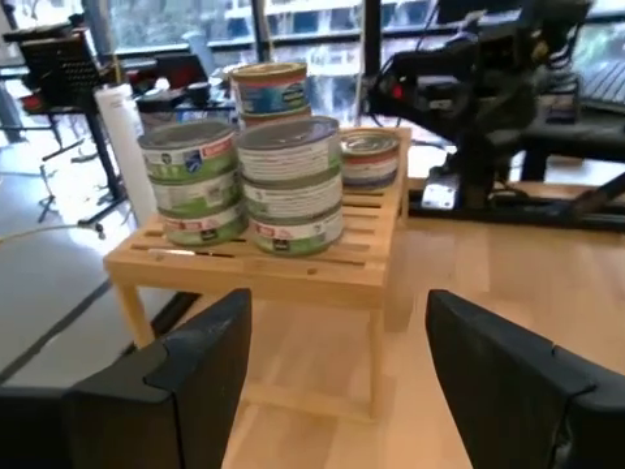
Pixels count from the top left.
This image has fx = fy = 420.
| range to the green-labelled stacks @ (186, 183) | 14 inches. |
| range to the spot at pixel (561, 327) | 19 inches. |
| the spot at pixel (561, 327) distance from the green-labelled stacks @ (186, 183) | 17 inches. |
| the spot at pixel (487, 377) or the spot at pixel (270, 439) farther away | The spot at pixel (270, 439). |
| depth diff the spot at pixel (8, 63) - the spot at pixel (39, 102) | 53 inches. |
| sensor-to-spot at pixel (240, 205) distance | 15 inches. |
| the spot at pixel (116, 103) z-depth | 71 inches. |
